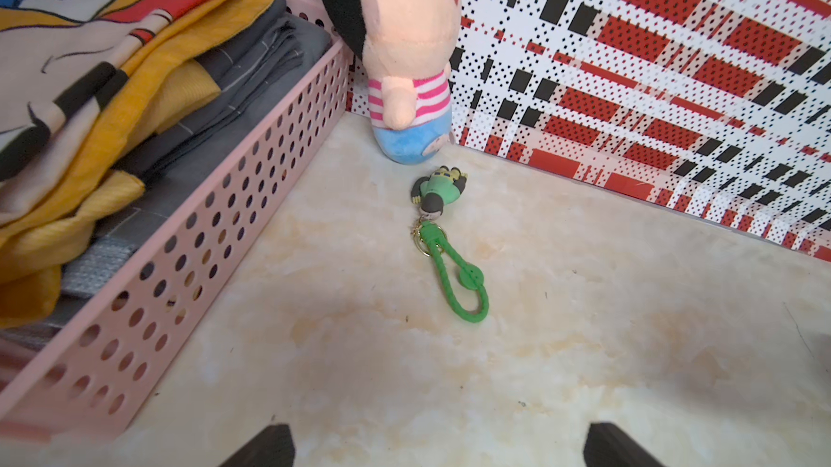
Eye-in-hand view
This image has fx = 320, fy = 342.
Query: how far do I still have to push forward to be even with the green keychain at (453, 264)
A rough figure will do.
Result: about 18 centimeters
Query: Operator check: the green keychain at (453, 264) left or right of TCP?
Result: right
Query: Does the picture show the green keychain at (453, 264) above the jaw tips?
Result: yes
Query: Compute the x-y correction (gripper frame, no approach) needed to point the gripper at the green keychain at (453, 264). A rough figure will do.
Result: right 1 centimeter, down 4 centimeters
